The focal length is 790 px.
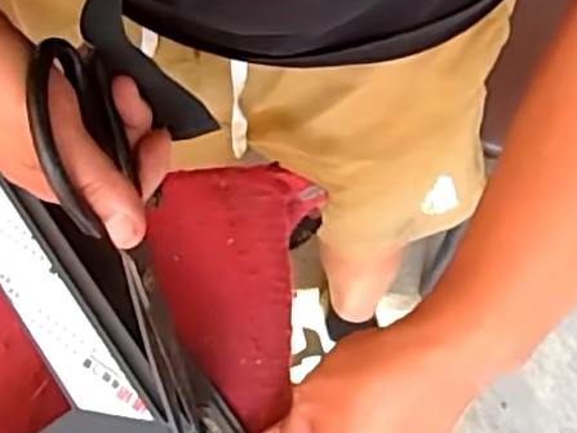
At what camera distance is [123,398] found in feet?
1.46

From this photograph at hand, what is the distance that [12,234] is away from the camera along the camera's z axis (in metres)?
0.47

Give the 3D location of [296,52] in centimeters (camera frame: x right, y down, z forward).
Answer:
(0.5, -10.9, 52.7)

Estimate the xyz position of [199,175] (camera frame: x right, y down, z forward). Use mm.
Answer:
(-63, -29, 554)

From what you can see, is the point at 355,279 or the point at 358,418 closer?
the point at 358,418

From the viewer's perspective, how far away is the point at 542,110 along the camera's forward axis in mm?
361

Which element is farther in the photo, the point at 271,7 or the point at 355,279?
the point at 355,279

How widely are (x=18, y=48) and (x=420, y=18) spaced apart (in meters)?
0.28

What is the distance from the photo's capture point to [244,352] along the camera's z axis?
52.0cm

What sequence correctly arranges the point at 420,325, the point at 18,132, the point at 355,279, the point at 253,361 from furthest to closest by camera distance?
the point at 355,279, the point at 253,361, the point at 420,325, the point at 18,132

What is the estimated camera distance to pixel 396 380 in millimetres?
403

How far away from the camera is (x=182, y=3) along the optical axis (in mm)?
431

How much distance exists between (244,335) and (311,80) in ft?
0.64

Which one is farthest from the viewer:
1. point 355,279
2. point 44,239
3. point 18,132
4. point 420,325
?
point 355,279

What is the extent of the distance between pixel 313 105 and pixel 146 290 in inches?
10.10

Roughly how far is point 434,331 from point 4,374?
0.924ft

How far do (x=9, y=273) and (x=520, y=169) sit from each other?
295mm

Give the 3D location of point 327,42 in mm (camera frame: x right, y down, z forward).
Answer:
(25, -114, 518)

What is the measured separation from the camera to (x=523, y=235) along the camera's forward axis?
362mm

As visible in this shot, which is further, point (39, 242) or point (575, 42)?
point (39, 242)

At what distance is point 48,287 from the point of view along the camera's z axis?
0.47m

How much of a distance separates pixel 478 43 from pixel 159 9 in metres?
0.26

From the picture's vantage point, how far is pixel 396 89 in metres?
0.58
